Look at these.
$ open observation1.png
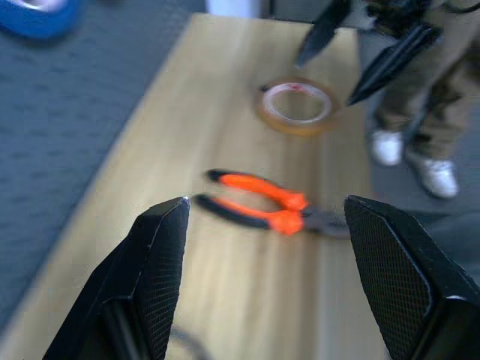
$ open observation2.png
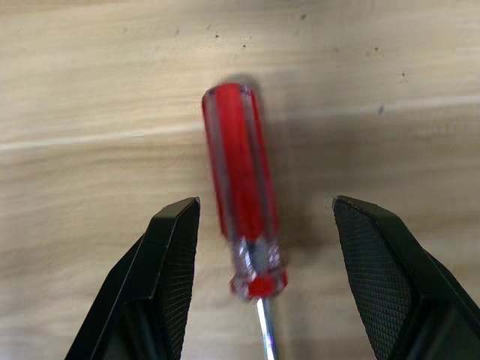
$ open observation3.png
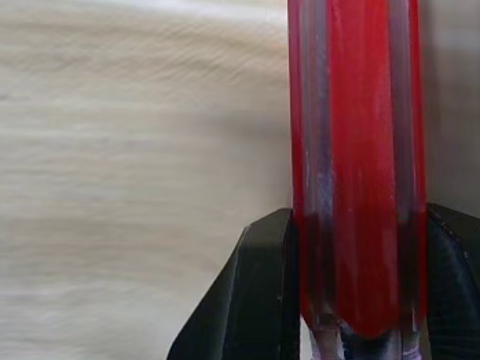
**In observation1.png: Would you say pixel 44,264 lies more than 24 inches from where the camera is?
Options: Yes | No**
No

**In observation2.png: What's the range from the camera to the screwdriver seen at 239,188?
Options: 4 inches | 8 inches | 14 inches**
4 inches

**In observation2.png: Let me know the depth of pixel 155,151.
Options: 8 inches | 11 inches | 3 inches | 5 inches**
5 inches

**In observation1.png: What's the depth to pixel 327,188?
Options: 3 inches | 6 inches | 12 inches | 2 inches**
12 inches

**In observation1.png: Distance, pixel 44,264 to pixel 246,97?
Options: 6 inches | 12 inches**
12 inches

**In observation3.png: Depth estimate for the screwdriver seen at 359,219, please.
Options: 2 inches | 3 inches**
3 inches

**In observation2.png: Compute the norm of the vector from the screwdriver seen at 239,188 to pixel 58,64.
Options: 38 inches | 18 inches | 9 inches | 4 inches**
4 inches

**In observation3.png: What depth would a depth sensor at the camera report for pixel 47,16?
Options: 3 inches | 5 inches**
5 inches

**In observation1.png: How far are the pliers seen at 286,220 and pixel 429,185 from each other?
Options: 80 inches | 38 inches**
38 inches

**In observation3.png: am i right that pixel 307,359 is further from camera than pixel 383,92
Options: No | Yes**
Yes

